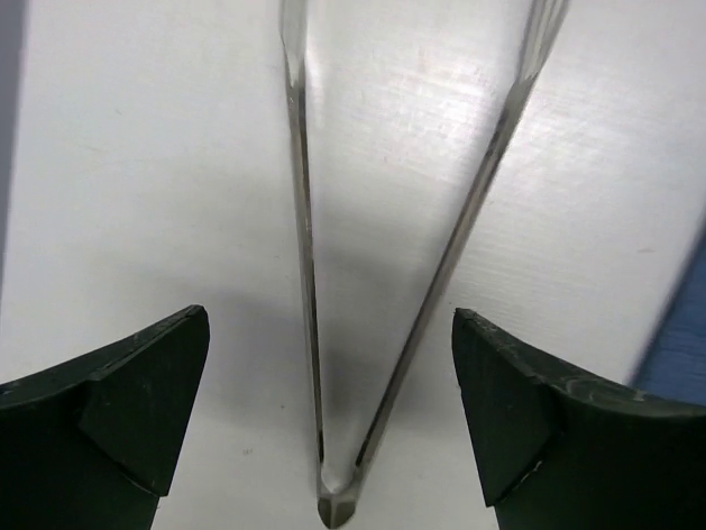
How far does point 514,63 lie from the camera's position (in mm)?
185

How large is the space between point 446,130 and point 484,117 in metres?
0.017

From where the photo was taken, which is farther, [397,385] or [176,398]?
[397,385]

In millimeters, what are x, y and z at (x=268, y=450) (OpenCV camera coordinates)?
(-45, 100, 234)

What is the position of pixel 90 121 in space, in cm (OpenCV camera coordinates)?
(-12.8, -7.0, 21.1)

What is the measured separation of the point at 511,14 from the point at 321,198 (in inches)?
4.35

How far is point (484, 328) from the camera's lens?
122mm

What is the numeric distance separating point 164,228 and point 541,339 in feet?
0.622

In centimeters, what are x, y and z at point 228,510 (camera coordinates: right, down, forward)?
(-7.1, 13.9, 24.5)

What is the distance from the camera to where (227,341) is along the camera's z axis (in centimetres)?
22.5

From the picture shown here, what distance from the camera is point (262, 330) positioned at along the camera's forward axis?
0.727ft

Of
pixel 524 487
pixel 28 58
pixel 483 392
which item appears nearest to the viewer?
pixel 524 487

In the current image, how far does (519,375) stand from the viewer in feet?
0.304

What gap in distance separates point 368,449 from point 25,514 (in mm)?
178

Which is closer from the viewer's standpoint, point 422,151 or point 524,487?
point 524,487

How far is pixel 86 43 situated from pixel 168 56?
0.042m

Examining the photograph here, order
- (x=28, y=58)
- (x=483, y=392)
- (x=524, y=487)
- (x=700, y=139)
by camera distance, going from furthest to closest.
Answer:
(x=28, y=58), (x=700, y=139), (x=483, y=392), (x=524, y=487)

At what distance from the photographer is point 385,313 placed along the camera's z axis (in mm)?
212

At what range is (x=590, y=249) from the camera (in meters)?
0.196

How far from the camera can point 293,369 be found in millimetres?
224

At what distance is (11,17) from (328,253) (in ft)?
0.616

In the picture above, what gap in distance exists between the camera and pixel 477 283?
20.4 cm
